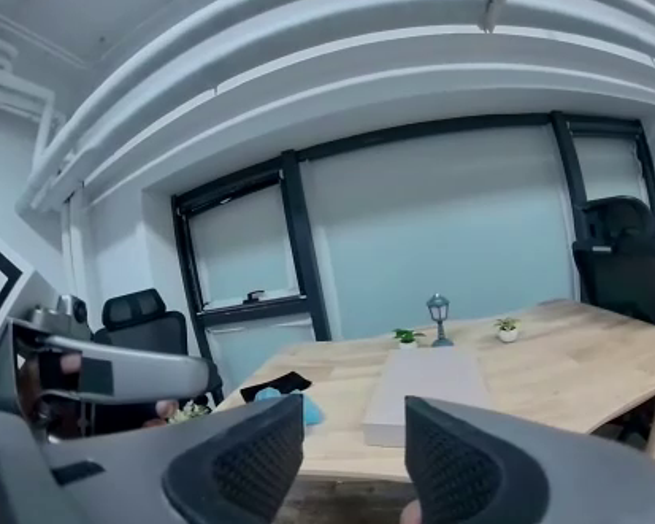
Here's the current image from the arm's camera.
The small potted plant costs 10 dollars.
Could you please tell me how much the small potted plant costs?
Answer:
10 dollars
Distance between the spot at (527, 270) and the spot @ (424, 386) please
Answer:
~118.2 centimetres
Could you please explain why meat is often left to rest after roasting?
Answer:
Resting lets the juices settle back through the meat so it stays moist when cut.
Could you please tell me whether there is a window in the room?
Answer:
Yes, there is a large window with dark frames.
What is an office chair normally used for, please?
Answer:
Sitting at a desk
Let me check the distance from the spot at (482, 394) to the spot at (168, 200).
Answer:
~199.8 centimetres
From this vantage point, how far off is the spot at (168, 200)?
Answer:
~156.0 centimetres
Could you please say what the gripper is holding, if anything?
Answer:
Nothing
